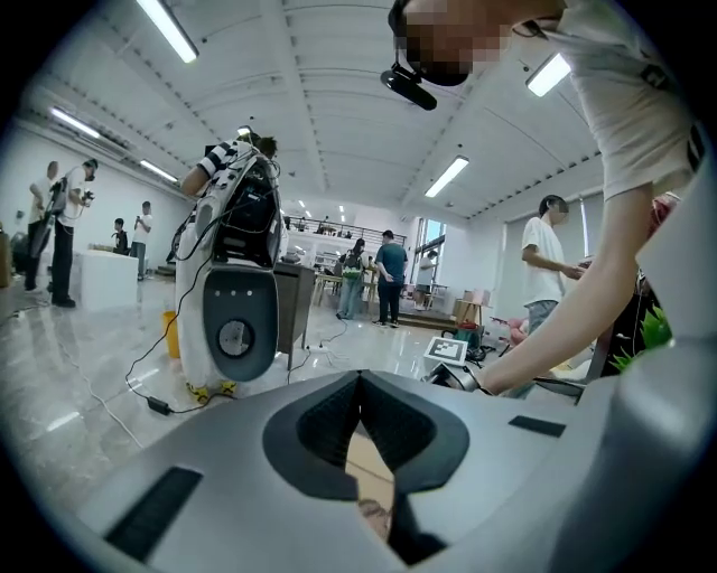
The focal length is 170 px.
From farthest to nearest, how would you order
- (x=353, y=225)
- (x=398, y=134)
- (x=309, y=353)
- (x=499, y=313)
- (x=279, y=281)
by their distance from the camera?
(x=353, y=225) → (x=499, y=313) → (x=398, y=134) → (x=309, y=353) → (x=279, y=281)

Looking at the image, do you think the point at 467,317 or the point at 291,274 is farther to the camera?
the point at 467,317

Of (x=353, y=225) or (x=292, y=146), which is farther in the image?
(x=353, y=225)

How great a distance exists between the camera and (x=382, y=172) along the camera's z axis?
9.418 ft

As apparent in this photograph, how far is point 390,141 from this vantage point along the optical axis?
2047 mm

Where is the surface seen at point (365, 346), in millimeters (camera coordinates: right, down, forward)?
(119, 716, 1897)

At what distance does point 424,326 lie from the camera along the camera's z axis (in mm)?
3429

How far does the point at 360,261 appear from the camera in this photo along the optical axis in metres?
2.836

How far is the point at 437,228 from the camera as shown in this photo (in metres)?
4.299

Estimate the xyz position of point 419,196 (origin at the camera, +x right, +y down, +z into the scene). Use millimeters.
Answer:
(1437, -2001, 3402)

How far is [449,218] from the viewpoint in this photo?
3756 millimetres

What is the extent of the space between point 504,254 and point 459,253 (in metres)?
1.317

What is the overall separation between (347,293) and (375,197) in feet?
8.038

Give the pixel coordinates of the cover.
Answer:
(369, 471)

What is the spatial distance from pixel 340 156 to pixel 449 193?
2.299 meters

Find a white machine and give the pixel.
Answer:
(230, 326)

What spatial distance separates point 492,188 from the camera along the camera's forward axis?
2392mm

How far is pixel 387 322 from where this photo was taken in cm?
302.1

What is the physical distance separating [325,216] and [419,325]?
3.833 m
